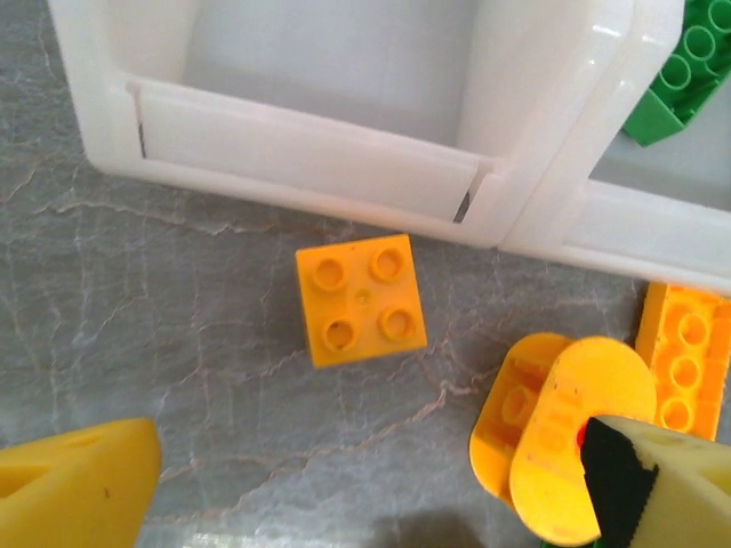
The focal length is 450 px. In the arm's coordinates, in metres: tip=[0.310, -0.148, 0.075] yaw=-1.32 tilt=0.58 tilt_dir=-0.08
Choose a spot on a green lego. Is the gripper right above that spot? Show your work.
Green lego: at (693, 73)
Spot straight below the gripper: (329, 393)
Error right in the image ≈ 0.131 m
Error up in the image ≈ 0.113 m
Image right, in the arm's axes = (cos(yaw), sin(yaw)) = (cos(-1.32), sin(-1.32)) = (0.248, -0.969)
Image up, in the arm's axes = (-sin(yaw), cos(yaw)) = (0.969, 0.248)
Move = error right × image right + error up × image up = 0.131 × (0.248, -0.969) + 0.113 × (0.969, 0.248) = (0.142, -0.099) m
Goal = tip + move = (0.310, -0.148) + (0.142, -0.099) = (0.452, -0.247) m
Distance to move = √(0.142² + (-0.099)²) = 0.173 m
Lined up (within 0.02 m)? 0.173 ≥ 0.02, so no
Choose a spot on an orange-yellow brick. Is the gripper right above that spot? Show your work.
Orange-yellow brick: at (361, 305)
Spot straight below the gripper: (329, 393)
Error right in the image ≈ 0.004 m
Error up in the image ≈ 0.029 m
Image right, in the arm's axes = (cos(yaw), sin(yaw)) = (cos(-1.32), sin(-1.32)) = (0.248, -0.969)
Image up, in the arm's axes = (-sin(yaw), cos(yaw)) = (0.969, 0.248)
Move = error right × image right + error up × image up = 0.004 × (0.248, -0.969) + 0.029 × (0.969, 0.248) = (0.029, 0.003) m
Goal = tip + move = (0.310, -0.148) + (0.029, 0.003) = (0.339, -0.145) m
Distance to move = √(0.029² + 0.003²) = 0.029 m
Lined up (within 0.02 m)? 0.029 ≥ 0.02, so no
